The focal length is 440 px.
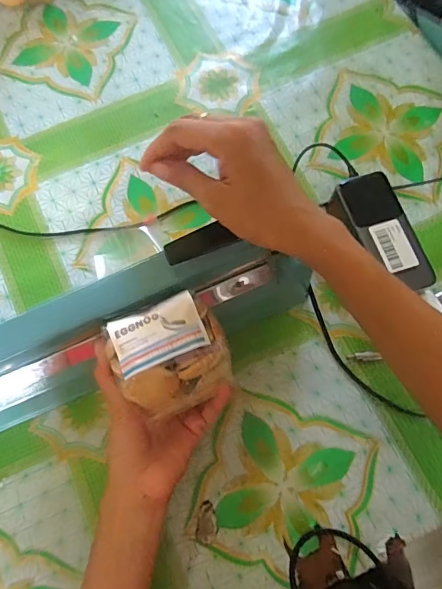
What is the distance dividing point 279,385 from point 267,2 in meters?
0.495

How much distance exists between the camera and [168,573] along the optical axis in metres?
0.380

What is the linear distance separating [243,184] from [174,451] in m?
0.212

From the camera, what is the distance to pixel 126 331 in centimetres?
32.3

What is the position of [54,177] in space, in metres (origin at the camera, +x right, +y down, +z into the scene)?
(-0.196, -0.137, 0.508)

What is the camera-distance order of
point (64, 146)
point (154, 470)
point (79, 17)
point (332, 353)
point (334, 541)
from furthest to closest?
1. point (79, 17)
2. point (64, 146)
3. point (332, 353)
4. point (334, 541)
5. point (154, 470)

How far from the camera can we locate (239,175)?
28.4 cm

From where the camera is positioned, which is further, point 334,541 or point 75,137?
point 75,137

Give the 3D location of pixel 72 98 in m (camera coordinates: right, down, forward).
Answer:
(-0.184, -0.242, 0.540)

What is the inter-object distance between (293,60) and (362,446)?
46.1 centimetres

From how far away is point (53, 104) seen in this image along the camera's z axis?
0.536m

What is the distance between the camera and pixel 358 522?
0.403 m

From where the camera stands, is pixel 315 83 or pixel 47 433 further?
pixel 315 83

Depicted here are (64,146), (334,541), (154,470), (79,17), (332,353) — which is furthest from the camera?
(79,17)

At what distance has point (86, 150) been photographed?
51.9cm

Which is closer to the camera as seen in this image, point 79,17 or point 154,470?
point 154,470

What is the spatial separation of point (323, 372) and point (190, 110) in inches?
13.43

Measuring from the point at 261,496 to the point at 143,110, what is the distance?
1.461 ft

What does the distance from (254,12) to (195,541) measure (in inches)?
24.35

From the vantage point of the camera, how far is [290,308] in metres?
0.466

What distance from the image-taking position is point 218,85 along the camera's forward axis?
0.553 metres

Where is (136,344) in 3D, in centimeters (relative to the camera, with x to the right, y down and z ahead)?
(-6.2, 3.6, 31.6)

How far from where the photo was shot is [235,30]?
0.578 meters
